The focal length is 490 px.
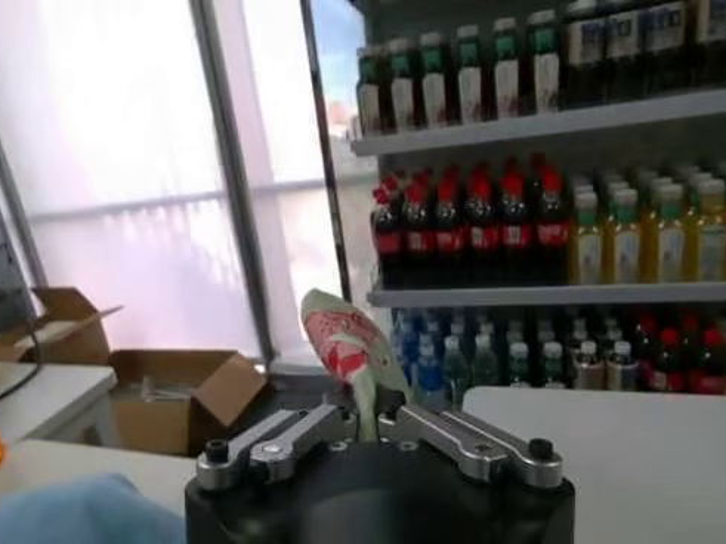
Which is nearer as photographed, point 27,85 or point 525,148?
point 525,148

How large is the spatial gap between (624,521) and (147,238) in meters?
2.118

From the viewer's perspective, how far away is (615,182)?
1.080 meters

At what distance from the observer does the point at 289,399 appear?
2095 mm

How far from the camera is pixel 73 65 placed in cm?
196.8

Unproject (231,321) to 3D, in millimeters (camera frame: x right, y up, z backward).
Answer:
(-589, -221, -2144)

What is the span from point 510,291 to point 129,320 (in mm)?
1894

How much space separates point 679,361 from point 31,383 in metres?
1.252

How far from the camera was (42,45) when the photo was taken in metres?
1.971

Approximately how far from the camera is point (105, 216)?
215.0 centimetres

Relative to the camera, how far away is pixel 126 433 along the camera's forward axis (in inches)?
66.12

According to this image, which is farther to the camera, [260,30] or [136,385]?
[136,385]

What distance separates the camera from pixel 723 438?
1.612ft

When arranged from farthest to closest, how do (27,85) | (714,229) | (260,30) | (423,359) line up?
(27,85)
(260,30)
(423,359)
(714,229)

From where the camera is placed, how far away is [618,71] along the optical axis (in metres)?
0.980

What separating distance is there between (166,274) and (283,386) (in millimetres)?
733

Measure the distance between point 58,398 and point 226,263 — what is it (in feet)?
4.482

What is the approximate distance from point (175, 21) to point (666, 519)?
2.037 meters

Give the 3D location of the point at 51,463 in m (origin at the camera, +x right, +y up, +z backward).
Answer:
(-0.382, -0.234, -0.566)

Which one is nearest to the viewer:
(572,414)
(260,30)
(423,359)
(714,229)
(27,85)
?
(572,414)

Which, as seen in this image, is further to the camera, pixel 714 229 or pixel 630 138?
pixel 630 138

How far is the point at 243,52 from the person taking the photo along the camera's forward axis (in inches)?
69.79

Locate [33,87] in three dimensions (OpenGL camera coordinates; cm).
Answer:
(-144.2, 80.4, -204.1)
